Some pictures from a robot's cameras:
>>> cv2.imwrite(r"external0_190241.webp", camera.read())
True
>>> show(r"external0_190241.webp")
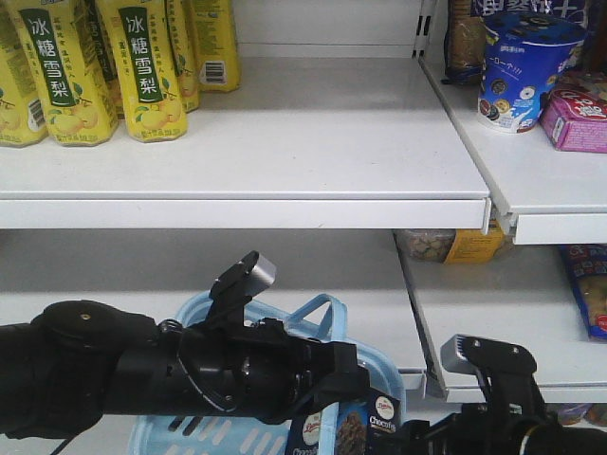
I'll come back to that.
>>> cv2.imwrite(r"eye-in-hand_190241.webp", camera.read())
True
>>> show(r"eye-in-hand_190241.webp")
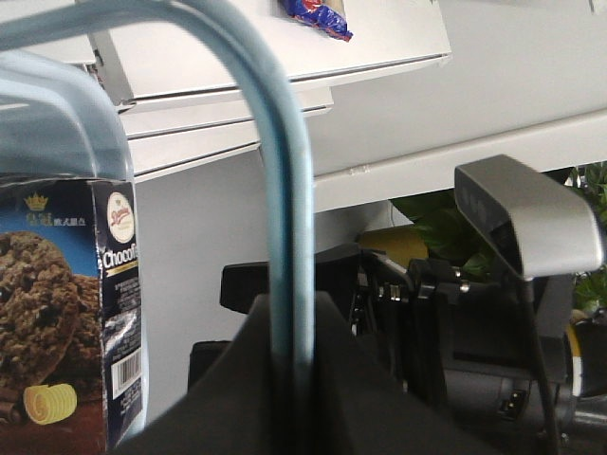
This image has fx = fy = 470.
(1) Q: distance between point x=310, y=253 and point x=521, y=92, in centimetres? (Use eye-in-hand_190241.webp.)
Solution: 110.2 cm.
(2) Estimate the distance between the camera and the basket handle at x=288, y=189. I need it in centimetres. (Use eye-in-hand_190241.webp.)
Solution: 8.8 cm.
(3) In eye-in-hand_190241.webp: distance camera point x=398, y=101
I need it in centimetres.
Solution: 116.2 cm.
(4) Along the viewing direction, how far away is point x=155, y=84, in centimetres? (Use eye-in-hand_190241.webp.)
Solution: 35.3 cm.
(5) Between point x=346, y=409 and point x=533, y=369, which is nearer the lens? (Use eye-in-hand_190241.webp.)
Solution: Point x=346, y=409.
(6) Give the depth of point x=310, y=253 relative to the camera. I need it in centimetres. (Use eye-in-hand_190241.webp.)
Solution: 9.2 cm.
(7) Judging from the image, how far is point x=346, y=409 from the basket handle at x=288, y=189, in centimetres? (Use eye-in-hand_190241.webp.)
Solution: 3.9 cm.
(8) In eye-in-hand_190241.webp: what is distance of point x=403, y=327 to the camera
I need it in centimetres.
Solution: 20.0 cm.
